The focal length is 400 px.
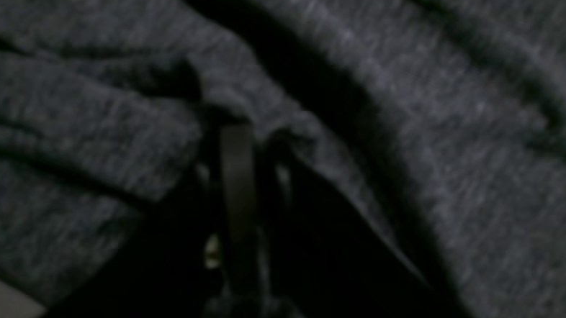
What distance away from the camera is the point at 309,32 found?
0.411ft

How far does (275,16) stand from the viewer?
5.02 inches

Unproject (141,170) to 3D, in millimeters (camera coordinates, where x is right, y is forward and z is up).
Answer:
(-44, 120, -4)

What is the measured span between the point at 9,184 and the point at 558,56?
0.622ft

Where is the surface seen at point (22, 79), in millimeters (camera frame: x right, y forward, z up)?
(-81, 119, 25)

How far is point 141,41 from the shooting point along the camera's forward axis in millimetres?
133

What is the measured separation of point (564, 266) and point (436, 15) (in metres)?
0.10

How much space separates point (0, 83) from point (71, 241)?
2.11 inches

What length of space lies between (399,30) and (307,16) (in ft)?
0.13

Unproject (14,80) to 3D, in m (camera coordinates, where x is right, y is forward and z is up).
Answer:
(-0.083, 0.119, 0.024)

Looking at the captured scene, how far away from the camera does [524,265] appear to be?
13.7cm

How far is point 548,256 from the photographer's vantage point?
138mm

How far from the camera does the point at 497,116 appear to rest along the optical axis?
0.462ft

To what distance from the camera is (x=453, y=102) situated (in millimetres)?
143

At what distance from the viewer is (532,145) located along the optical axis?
0.14 m

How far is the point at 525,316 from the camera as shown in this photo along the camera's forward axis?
0.441 feet
